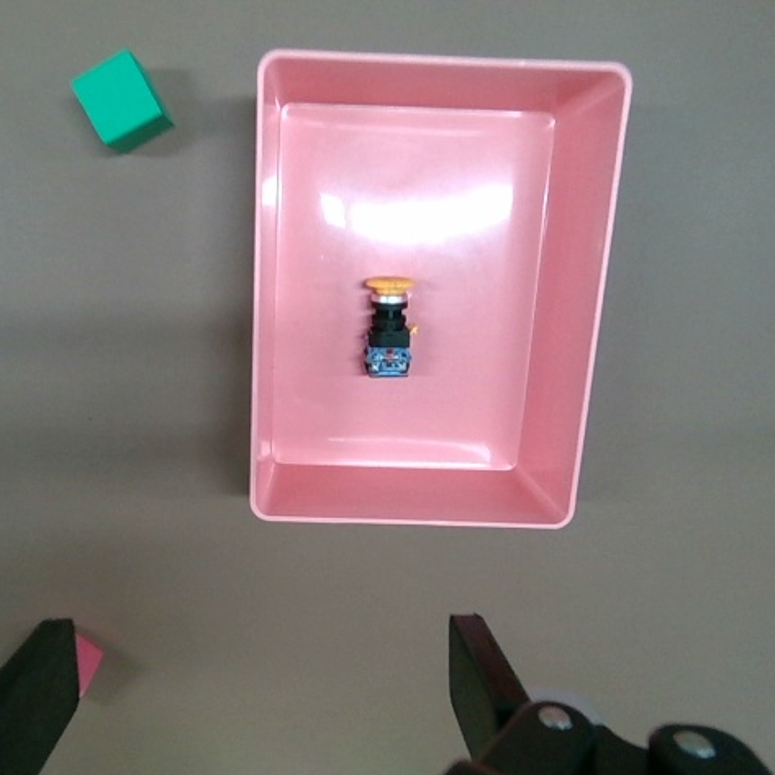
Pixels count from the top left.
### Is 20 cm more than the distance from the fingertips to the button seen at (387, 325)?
No.

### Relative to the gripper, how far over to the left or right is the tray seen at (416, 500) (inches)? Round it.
Right 4 in.

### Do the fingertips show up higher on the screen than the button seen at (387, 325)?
No.

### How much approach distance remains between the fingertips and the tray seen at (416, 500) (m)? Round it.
0.33 m.

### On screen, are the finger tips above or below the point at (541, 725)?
Above.

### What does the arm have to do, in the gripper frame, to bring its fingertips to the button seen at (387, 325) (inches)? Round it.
Right 3 in, then up 3 in, then forward 14 in.

